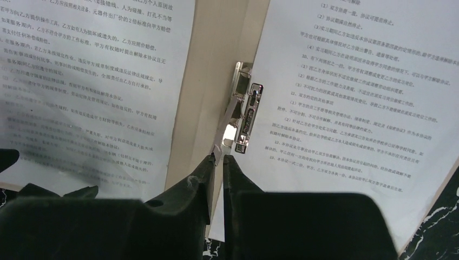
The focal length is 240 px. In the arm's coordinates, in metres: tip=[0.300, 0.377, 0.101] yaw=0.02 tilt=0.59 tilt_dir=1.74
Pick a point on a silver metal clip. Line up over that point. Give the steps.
Silver metal clip: pixel (236, 123)
Going straight down, the gripper lands at: (229, 126)
Error right in the image ≈ 0.008 m
Error up in the image ≈ 0.004 m
Image right, in the arm's axes = (cos(yaw), sin(yaw)) = (cos(0.02), sin(0.02)) = (1.000, 0.020)
Image up, in the arm's axes = (-sin(yaw), cos(yaw)) = (-0.020, 1.000)
Move = error right × image right + error up × image up = 0.008 × (1.000, 0.020) + 0.004 × (-0.020, 1.000) = (0.008, 0.004) m
Target = tip + move = (0.300, 0.377) + (0.008, 0.004) = (0.308, 0.381) m
Length of the move = √(0.008² + 0.004²) = 0.009 m
Lined up already (within 0.02 m)? 0.009 < 0.02, so yes
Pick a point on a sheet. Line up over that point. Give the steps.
Sheet: pixel (94, 52)
Going straight down, the gripper lands at: (229, 126)
Error right in the image ≈ -0.122 m
Error up in the image ≈ 0.069 m
Image right, in the arm's axes = (cos(yaw), sin(yaw)) = (cos(0.02), sin(0.02)) = (1.000, 0.020)
Image up, in the arm's axes = (-sin(yaw), cos(yaw)) = (-0.020, 1.000)
Move = error right × image right + error up × image up = -0.122 × (1.000, 0.020) + 0.069 × (-0.020, 1.000) = (-0.123, 0.067) m
Target = tip + move = (0.300, 0.377) + (-0.123, 0.067) = (0.177, 0.444) m
Length of the move = √((-0.123)² + 0.067²) = 0.140 m
Lined up already (within 0.02 m)? 0.140 ≥ 0.02, so no
